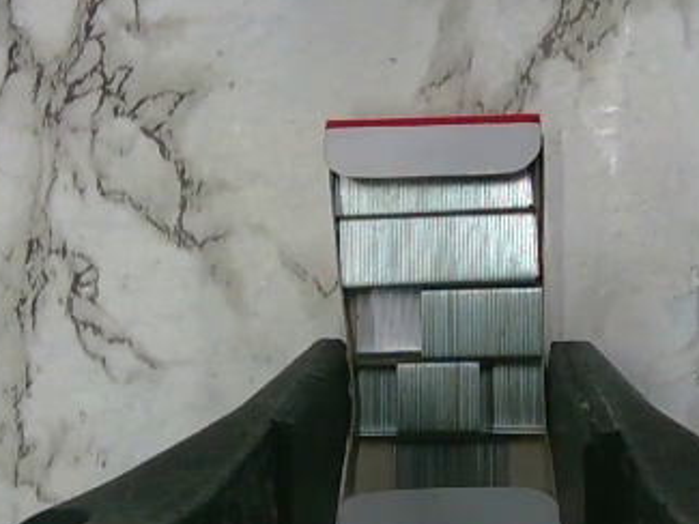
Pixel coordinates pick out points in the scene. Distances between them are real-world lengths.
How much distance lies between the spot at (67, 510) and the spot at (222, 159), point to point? Approx. 9.2 cm.
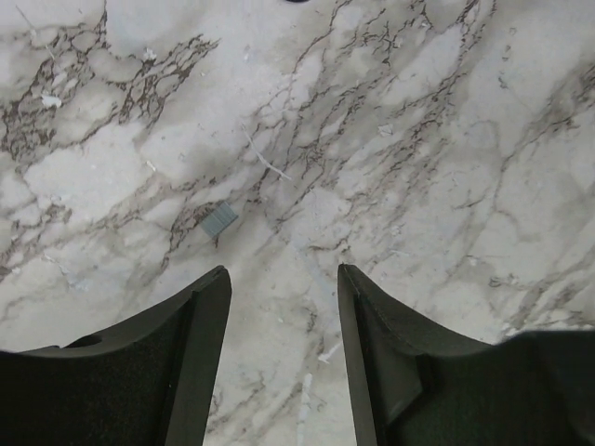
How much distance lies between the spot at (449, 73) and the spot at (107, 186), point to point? Approx. 22.9 cm.
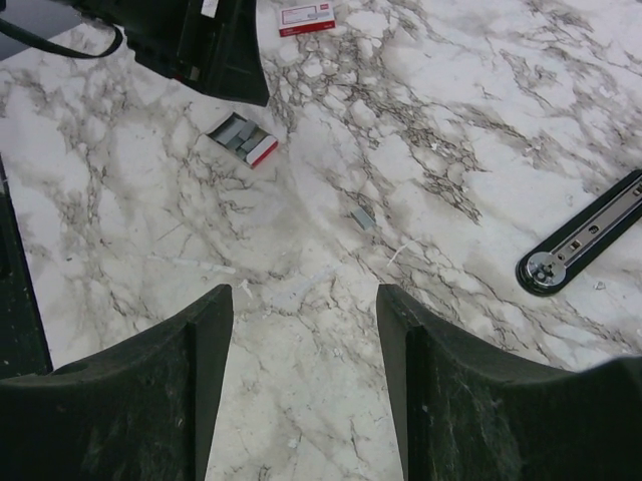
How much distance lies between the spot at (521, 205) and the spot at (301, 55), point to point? Approx. 29.9 cm.
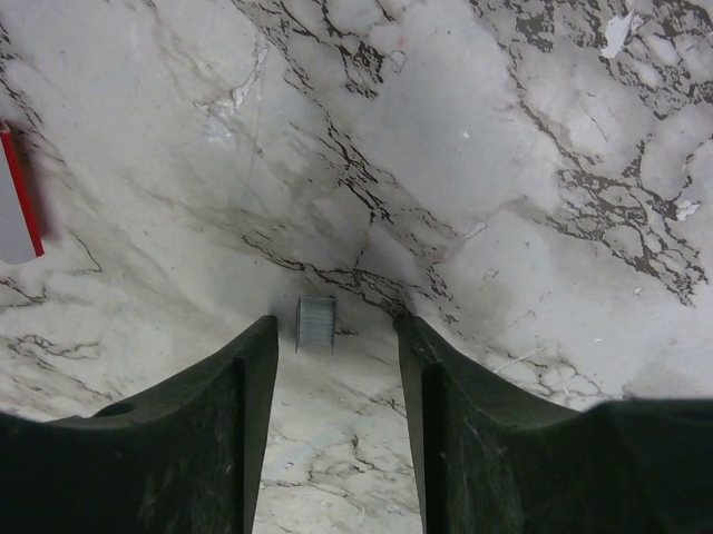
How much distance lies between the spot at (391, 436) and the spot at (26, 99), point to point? Approx. 17.0 cm.
